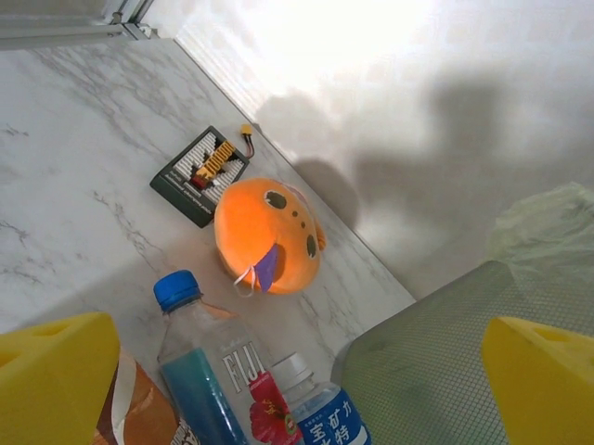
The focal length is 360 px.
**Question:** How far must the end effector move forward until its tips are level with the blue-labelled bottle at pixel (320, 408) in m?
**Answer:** Around 0.099 m.

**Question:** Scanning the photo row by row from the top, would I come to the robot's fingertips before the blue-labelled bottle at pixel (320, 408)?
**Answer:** Yes.

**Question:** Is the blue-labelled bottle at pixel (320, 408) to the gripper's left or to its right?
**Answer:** Right.

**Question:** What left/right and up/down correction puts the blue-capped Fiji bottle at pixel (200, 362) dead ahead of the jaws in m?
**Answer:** Left by 0.063 m, down by 0.120 m.

